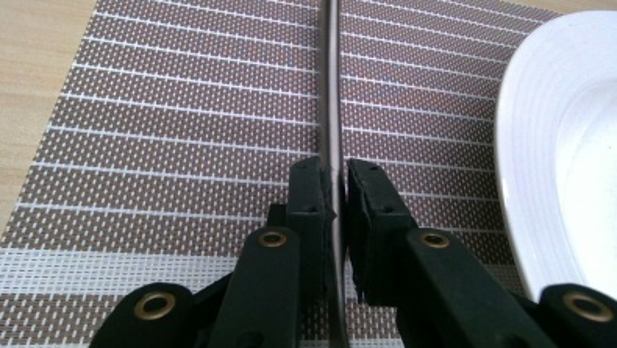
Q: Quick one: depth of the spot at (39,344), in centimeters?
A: Seen from the camera, the spot at (39,344) lies at a depth of 8.2 cm.
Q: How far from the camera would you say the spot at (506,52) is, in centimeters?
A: Along the camera's viewing axis, the spot at (506,52) is 17.6 cm out.
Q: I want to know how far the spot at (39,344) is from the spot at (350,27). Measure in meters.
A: Taking depth into account, the spot at (39,344) and the spot at (350,27) are 0.157 m apart.
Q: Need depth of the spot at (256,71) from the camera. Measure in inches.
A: The spot at (256,71) has a depth from the camera of 5.2 in.
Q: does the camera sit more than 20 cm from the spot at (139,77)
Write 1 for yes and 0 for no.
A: 0
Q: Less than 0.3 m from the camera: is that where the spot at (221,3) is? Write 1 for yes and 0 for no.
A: 1
